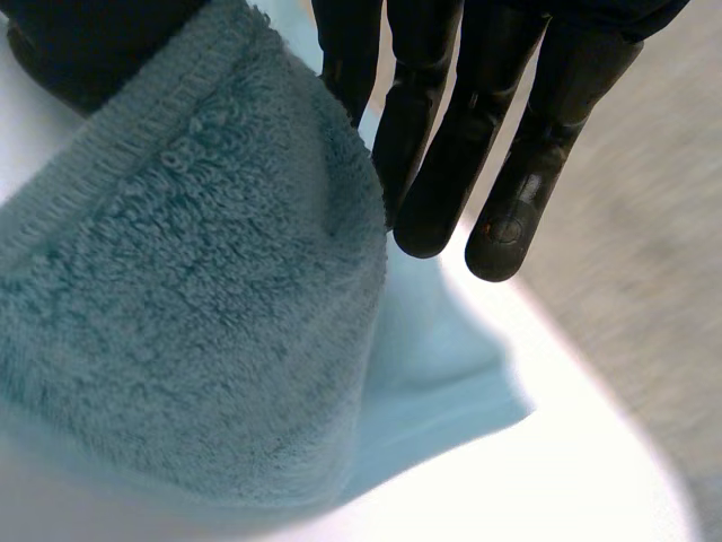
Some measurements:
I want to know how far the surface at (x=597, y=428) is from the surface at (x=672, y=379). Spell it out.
Fourteen centimetres
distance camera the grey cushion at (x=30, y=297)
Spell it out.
Not in frame
